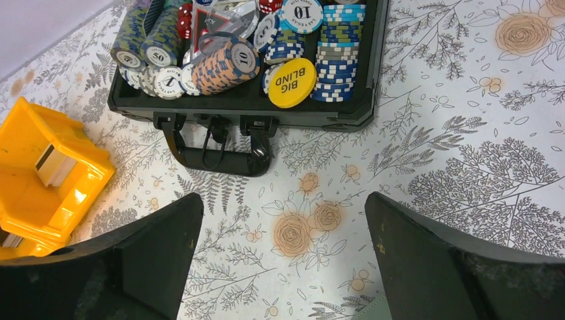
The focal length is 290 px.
1. Which of these two is further from the camera: pixel <41, 267>, pixel <352, 250>?
Pixel <352, 250>
2. Which of these two is further from the camera: pixel <129, 113>, pixel <324, 80>?
Pixel <129, 113>
3. Which of these two is further from the camera: pixel <94, 141>, pixel <444, 62>?
Pixel <94, 141>
4. Distance of pixel <324, 80> relative to pixel <41, 267> in centimetres? Roughly is fine. Write numbers in words.
Twenty-three centimetres
5. How far is pixel <138, 253> from where the picture was taken in centimetres? Roughly is fine. Write numbers in words.
Nine centimetres
